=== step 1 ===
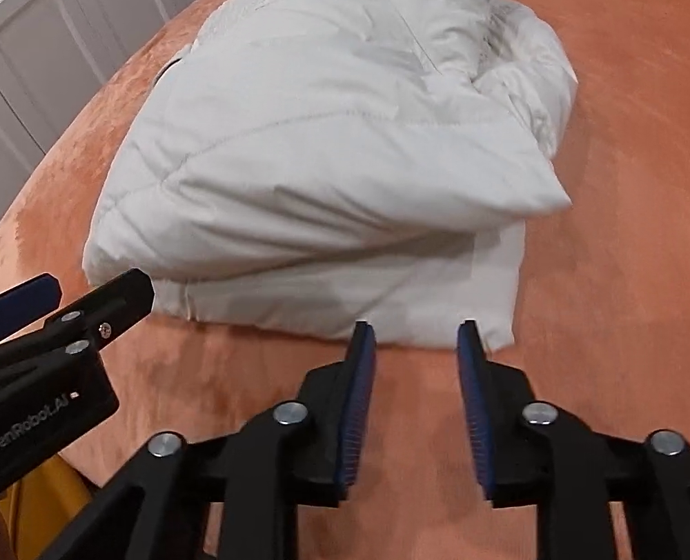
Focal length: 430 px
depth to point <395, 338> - 0.20 m
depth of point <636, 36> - 0.29 m
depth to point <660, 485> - 0.05 m
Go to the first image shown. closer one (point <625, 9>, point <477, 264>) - point <477, 264>
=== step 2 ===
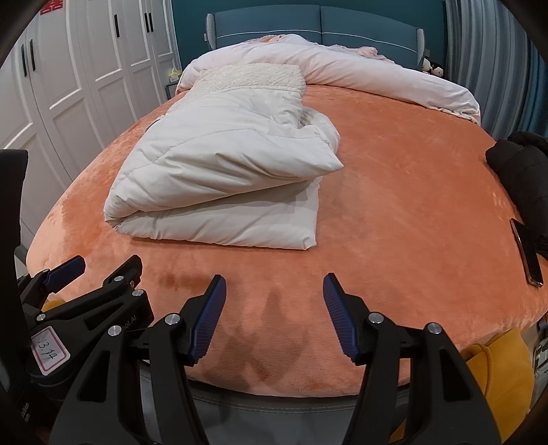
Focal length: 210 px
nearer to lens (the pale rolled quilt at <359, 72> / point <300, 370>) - point <300, 370>
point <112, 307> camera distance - 0.08 m
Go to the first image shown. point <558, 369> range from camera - 0.17 m
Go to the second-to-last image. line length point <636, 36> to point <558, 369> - 0.35 m
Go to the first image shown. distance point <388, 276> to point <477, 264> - 0.04 m
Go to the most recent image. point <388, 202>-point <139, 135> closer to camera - point <388, 202>
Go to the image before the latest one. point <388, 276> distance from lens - 0.20 m
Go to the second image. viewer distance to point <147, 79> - 1.21 m
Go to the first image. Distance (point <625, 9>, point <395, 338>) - 0.44 m
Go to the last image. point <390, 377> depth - 0.04 m
